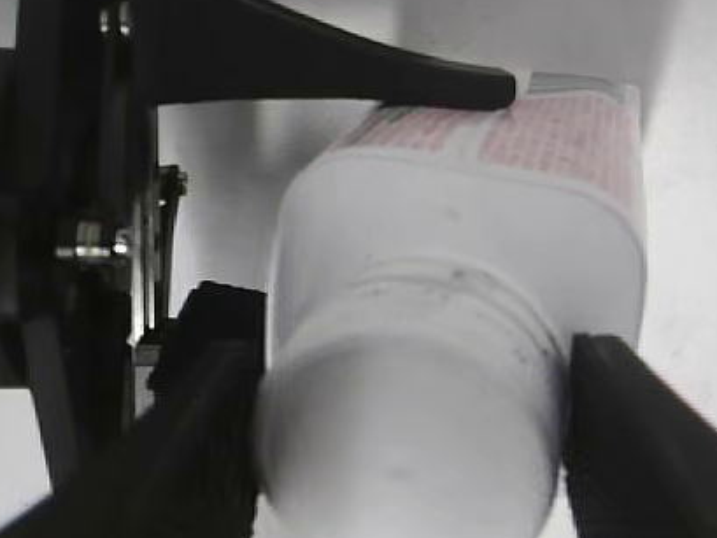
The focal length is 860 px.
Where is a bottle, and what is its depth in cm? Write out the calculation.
Pixel: (453, 244)
Edges: (270, 308), (571, 341)
Size in the image = √((571 − 270)² + (341 − 308)²) = 303 px
Physical size ≈ 4.5 cm
Depth = focal length × physical size / size in the image = 860 × 4.5 / 303 = 12.8 cm
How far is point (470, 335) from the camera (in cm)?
10.5
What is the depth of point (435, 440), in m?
0.106
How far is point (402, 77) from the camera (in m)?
0.158
